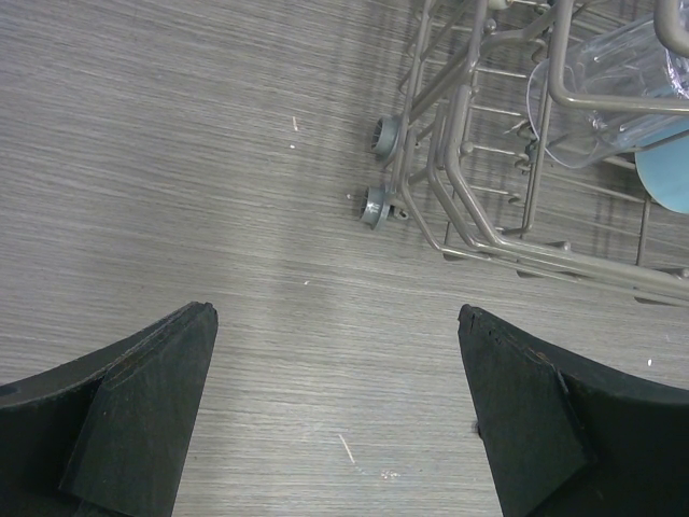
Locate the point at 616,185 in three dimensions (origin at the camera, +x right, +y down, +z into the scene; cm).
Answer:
(24.1, -6.7, 37.2)

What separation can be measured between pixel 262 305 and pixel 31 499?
0.774 feet

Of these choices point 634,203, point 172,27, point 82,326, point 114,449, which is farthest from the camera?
point 634,203

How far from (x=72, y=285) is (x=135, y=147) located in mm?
102

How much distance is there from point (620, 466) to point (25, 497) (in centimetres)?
9.1

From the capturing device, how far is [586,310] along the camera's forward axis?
0.361 meters

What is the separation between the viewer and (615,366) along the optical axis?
14.31 inches

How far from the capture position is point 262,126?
0.310 metres

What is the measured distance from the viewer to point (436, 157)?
0.185 m

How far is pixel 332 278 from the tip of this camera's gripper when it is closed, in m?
0.164

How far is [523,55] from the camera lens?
36.1 cm

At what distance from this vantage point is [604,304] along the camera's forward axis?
365mm

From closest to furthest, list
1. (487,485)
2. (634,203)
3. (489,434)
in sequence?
1. (489,434)
2. (487,485)
3. (634,203)

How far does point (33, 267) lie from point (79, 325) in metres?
0.047

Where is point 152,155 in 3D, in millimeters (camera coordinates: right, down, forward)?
(-134, -73, 292)

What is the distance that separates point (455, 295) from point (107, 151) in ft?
0.900

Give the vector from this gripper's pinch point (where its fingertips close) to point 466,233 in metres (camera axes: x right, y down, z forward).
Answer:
(0.059, -0.031, 0.044)

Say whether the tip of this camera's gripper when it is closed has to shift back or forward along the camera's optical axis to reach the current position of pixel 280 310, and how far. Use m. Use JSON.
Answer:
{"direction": "forward", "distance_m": 0.154}

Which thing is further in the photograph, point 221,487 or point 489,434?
point 221,487

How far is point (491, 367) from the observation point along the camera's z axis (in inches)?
4.58

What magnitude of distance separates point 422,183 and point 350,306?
110 millimetres

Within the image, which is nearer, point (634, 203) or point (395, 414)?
point (395, 414)

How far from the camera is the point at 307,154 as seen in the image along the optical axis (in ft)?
1.036

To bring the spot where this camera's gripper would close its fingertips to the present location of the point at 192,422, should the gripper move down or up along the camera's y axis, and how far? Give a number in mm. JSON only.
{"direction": "down", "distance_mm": 31}

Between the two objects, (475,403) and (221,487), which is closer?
(475,403)

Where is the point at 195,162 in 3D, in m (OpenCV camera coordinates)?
(-0.106, -0.070, 0.298)

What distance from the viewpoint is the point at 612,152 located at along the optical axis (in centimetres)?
29.5
